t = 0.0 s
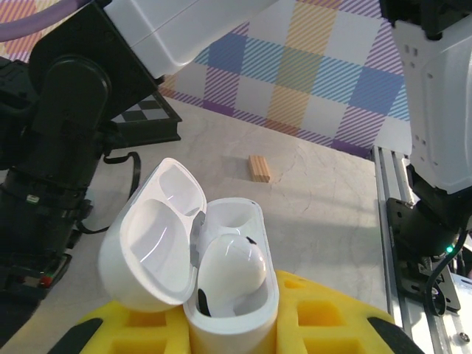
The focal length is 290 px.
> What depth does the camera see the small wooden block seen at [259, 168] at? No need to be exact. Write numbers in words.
twenty inches
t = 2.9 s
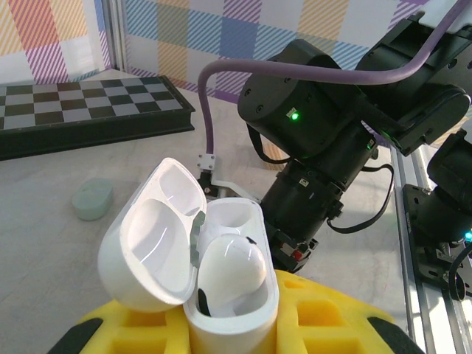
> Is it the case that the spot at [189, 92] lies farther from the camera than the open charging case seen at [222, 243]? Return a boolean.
true
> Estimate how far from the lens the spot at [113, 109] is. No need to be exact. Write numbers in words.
twenty inches
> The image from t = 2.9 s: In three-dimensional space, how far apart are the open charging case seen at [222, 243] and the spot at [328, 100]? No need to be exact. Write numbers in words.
seven inches
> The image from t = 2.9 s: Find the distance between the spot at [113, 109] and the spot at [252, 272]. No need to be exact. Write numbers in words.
twenty inches
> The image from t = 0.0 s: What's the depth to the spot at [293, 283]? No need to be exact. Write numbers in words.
three inches
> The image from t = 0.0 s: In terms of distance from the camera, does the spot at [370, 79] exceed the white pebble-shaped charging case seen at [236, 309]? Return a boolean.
true
